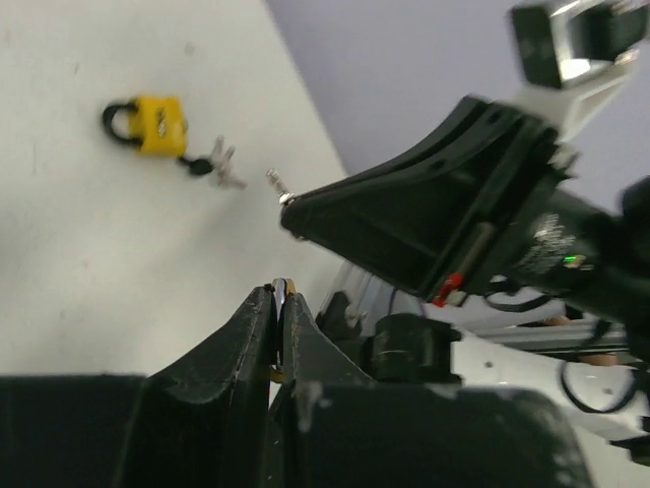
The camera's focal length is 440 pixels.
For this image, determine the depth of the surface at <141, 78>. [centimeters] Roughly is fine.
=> around 36 centimetres
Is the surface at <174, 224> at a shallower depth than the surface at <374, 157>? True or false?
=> true
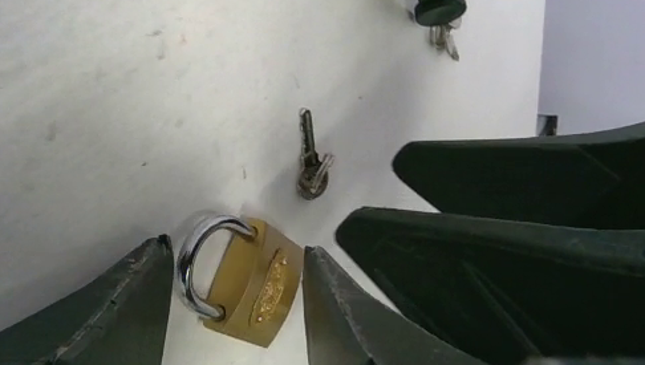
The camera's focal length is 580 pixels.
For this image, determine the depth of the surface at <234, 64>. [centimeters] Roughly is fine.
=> around 17 centimetres
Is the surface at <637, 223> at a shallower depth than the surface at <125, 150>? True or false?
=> false
